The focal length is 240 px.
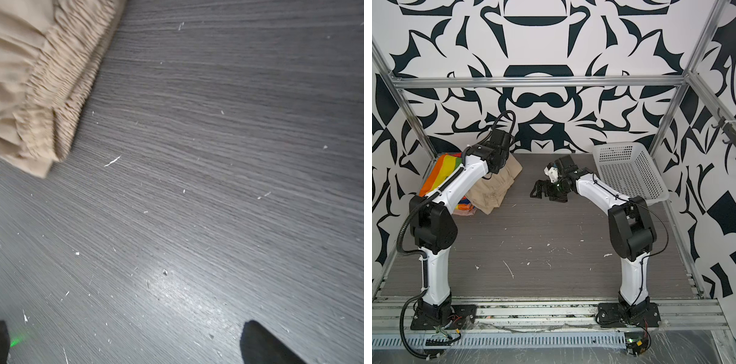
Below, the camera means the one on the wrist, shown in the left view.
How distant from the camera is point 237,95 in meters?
0.185

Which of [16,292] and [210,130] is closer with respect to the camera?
[210,130]

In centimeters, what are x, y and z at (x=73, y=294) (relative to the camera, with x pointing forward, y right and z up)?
(27.0, -13.5, -13.1)

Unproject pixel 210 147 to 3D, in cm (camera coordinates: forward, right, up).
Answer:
(19.3, 2.0, 2.4)

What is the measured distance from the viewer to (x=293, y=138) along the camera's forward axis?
17.1 cm

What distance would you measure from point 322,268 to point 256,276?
0.129 ft

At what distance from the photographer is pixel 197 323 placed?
0.201 meters

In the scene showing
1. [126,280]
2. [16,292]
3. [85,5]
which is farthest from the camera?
[16,292]

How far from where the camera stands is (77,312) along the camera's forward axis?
0.268 m

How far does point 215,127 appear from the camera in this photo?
19.1 cm

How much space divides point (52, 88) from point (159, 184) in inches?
5.64

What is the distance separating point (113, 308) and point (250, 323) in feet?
0.634

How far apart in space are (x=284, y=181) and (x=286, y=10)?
10.0cm

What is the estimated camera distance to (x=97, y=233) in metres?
0.250

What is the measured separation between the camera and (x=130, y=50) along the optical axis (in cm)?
22.2

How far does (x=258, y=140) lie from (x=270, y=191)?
3.3 cm

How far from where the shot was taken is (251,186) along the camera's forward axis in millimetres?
181

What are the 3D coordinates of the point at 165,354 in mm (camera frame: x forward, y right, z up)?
(214, -16, -149)

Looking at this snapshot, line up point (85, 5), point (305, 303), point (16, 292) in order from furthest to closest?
point (16, 292), point (85, 5), point (305, 303)

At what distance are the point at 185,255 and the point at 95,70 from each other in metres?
0.191

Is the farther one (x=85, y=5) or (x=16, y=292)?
(x=16, y=292)

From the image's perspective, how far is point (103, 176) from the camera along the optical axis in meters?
0.242

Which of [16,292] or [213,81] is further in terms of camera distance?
[16,292]
